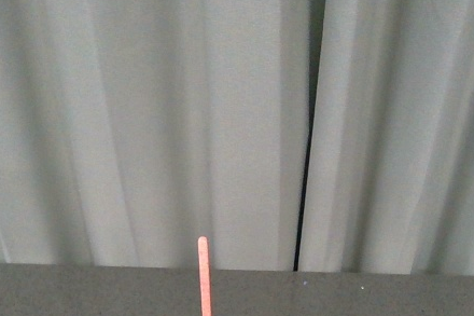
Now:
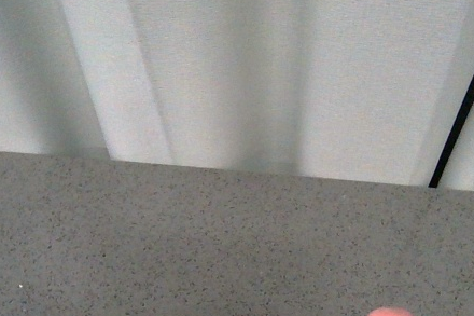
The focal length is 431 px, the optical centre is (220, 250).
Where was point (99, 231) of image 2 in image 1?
[96, 301]
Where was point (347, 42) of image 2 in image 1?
[229, 195]
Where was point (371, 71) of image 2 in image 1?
[243, 208]
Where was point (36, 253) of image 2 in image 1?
[57, 315]
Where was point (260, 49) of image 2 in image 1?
[187, 199]
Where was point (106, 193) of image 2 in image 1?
[97, 282]
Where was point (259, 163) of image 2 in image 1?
[191, 264]
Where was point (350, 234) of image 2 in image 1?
[243, 294]
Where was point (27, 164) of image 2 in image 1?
[43, 269]
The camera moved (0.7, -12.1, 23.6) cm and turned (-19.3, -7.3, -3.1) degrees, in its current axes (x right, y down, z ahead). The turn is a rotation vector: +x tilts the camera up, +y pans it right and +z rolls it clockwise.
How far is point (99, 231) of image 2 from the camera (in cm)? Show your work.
In image 1: (96, 301)
Lens distortion: small
With the camera's turn undone = (96, 301) rotated by (19.3, 7.3, 3.1) degrees = (154, 149)
Parallax in y = 149 - 231 = -82 px
Pixels from centre = 149 - 250 = -101 px
Depth = (focal length · move down - pixels from centre · move ahead) / parallax = (431 · (-12.1) - (-101) · 23.6) / (-82) = (-5215.1 - (-2383.6)) / (-82) = -2831.5 / (-82) = 34.5 cm
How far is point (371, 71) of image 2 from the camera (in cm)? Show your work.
In image 1: (243, 208)
Lens distortion: small
With the camera's turn undone = (243, 208) rotated by (19.3, 7.3, 3.1) degrees = (311, 51)
Parallax in x = 311 - 371 = -60 px
Pixels from centre = 311 - 220 = 91 px
Depth = (focal length · move right - pixels from centre · move ahead) / parallax = (431 · 0.7 - 91 · 23.6) / (-60) = (301.7 - 2147.6) / (-60) = -1845.9 / (-60) = 30.8 cm
